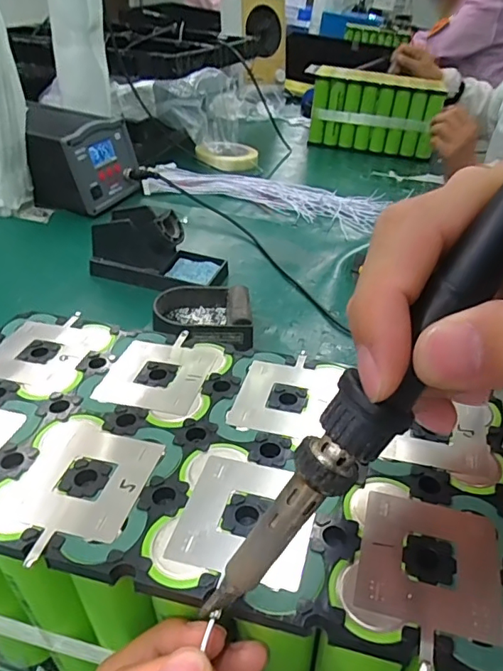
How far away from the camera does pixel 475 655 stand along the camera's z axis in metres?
0.15

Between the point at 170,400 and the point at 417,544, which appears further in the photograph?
the point at 170,400

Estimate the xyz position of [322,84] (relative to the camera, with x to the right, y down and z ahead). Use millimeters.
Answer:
(156, -540, 1109)

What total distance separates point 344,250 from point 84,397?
20.23 inches

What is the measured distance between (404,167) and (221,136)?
379mm

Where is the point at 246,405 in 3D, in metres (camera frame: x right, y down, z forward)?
(-0.002, 0.034, 0.244)

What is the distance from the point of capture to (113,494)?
0.665 ft

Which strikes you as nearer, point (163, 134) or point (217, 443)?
point (217, 443)

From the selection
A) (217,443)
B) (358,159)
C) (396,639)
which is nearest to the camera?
(396,639)

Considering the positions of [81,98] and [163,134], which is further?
[163,134]

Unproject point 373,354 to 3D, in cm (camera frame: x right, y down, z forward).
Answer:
(3.0, 0.5, 12.1)

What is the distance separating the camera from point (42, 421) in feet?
0.78

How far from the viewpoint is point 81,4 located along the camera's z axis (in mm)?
762

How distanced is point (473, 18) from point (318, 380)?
2473 mm

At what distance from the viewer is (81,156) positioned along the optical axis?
709 millimetres

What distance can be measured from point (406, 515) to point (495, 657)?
0.177 feet

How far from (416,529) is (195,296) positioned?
415 mm

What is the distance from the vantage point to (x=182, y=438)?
0.23 m

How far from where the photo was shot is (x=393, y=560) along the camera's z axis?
0.582 ft

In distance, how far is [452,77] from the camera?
125.3 cm

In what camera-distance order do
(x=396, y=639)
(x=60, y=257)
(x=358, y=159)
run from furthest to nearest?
(x=358, y=159) → (x=60, y=257) → (x=396, y=639)

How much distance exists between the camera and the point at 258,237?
723mm

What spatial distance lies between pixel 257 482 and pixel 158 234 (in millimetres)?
419
